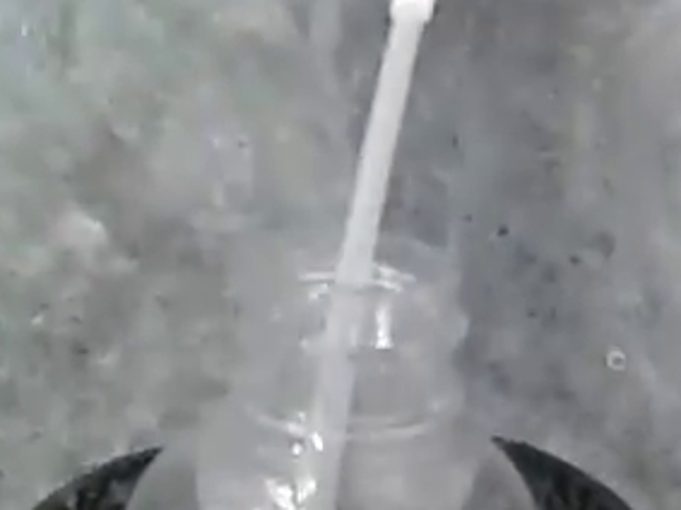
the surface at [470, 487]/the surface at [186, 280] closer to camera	surface at [470, 487]
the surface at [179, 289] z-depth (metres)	0.15
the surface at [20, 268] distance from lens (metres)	0.15
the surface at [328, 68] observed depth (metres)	0.14
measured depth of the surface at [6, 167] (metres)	0.15
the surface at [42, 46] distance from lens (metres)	0.14
